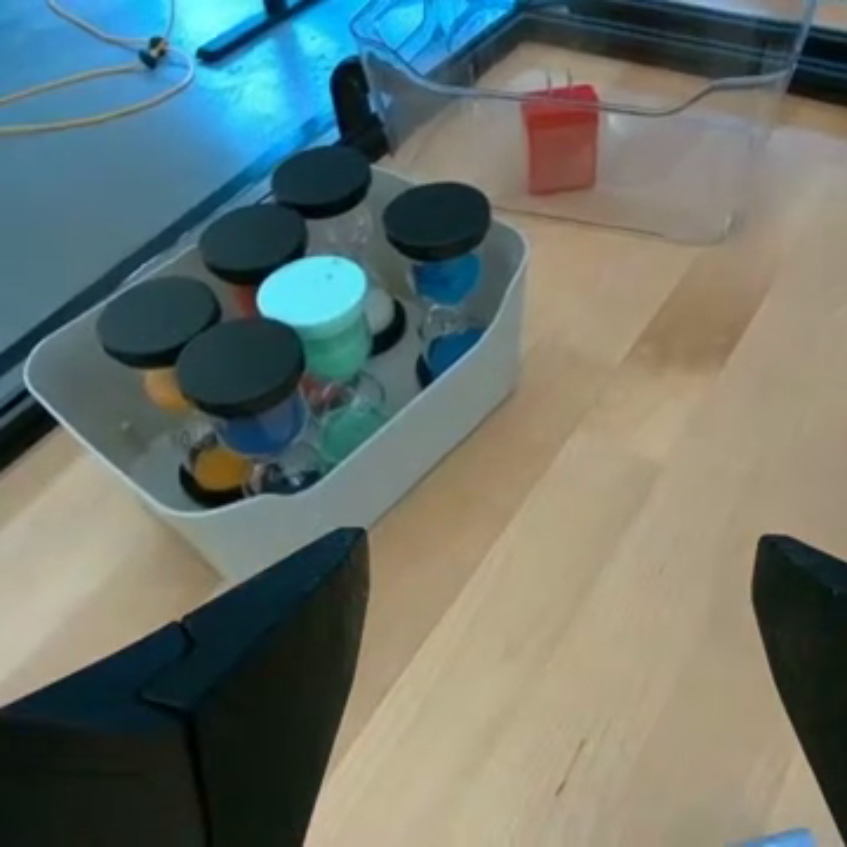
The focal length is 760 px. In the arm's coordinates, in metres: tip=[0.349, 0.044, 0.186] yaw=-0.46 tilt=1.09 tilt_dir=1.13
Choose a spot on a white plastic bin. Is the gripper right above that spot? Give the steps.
White plastic bin: at (248, 532)
Spot straight below the gripper: below the picture
Error right in the picture ≈ -0.102 m
Error up in the picture ≈ 0.100 m
Picture right, in the arm's axes = (cos(yaw), sin(yaw)) = (cos(-0.46), sin(-0.46)) = (0.896, -0.444)
Picture up, in the arm's axes = (-sin(yaw), cos(yaw)) = (0.444, 0.896)
Move = error right × picture right + error up × picture up = -0.102 × (0.896, -0.444) + 0.100 × (0.444, 0.896) = (-0.047, 0.135) m
New position = tip + move = (0.349, 0.044) + (-0.047, 0.135) = (0.302, 0.179) m
Distance to move = √((-0.047)² + 0.135²) = 0.143 m
Lined up (within 0.02 m)? 0.143 ≥ 0.02, so no
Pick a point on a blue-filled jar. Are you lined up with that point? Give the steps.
Blue-filled jar: at (436, 219)
Spot straight below the gripper: below the picture
Error right in the picture ≈ -0.035 m
Error up in the picture ≈ 0.226 m
Picture right, in the arm's axes = (cos(yaw), sin(yaw)) = (cos(-0.46), sin(-0.46)) = (0.896, -0.444)
Picture up, in the arm's axes = (-sin(yaw), cos(yaw)) = (0.444, 0.896)
Move = error right × picture right + error up × picture up = -0.035 × (0.896, -0.444) + 0.226 × (0.444, 0.896) = (0.069, 0.218) m
New position = tip + move = (0.349, 0.044) + (0.069, 0.218) = (0.418, 0.262) m
Distance to move = √(0.069² + 0.218²) = 0.229 m
Lined up (within 0.02 m)? 0.229 ≥ 0.02, so no
